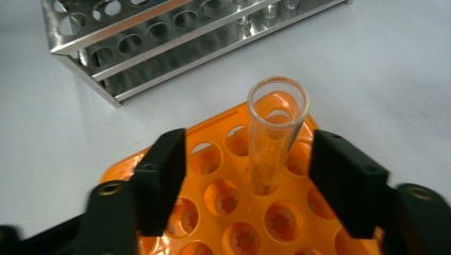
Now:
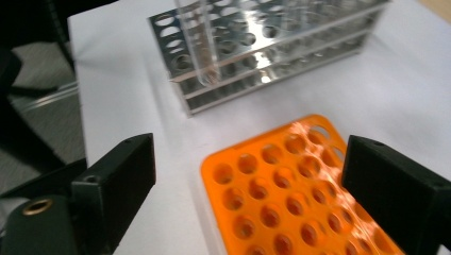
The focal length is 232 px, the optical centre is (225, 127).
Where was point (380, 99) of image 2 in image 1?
[378, 63]
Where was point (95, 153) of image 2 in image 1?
out of view
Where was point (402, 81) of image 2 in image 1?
[410, 35]
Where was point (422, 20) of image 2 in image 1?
out of view
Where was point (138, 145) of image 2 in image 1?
on the gripper
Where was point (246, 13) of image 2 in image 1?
out of view
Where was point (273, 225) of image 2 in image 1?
out of view
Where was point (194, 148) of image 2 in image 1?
[120, 149]
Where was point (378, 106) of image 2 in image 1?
[375, 74]
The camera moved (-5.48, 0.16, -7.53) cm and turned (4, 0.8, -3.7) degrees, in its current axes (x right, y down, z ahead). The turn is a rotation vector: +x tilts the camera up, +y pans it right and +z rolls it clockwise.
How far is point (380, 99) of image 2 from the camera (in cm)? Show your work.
Same point in image 1: (378, 63)
Lens distortion: small
Without the rotation = (378, 63) rotated by (-4, -0.8, 3.7) degrees = (374, 90)
Shift in y = 90 - 99 = -9 px, too small to triangulate
Depth ≈ 26.9 cm
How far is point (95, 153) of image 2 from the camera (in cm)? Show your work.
Same point in image 1: out of view, so can't triangulate
Depth ≈ 27.0 cm
